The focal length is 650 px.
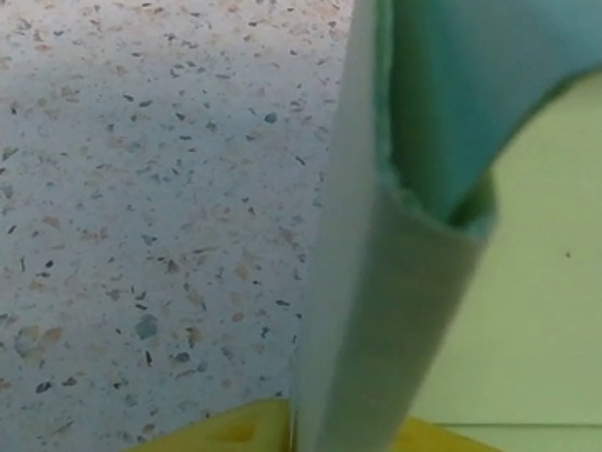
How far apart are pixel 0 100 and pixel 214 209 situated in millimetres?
60

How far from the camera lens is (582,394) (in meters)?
0.12

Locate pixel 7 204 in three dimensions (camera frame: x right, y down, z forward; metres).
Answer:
(-0.065, -0.005, 0.144)

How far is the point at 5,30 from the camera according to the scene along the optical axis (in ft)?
0.55

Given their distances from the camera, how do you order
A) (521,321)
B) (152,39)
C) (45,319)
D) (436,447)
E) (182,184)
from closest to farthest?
(436,447), (521,321), (45,319), (182,184), (152,39)

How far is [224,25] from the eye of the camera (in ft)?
0.59

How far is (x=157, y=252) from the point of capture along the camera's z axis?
14.4 centimetres

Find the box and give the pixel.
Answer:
(411, 212)

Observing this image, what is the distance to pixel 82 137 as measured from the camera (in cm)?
15.5

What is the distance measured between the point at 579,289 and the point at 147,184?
0.10 metres

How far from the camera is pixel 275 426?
0.267ft

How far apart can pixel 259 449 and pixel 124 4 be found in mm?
143

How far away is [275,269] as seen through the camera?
0.15 m

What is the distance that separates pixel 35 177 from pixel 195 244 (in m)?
0.04

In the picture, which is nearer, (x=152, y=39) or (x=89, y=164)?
(x=89, y=164)

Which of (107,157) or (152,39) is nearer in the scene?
(107,157)

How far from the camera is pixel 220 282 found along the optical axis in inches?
5.63

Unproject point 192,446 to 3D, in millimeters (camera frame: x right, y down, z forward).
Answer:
(-12, 25, 76)
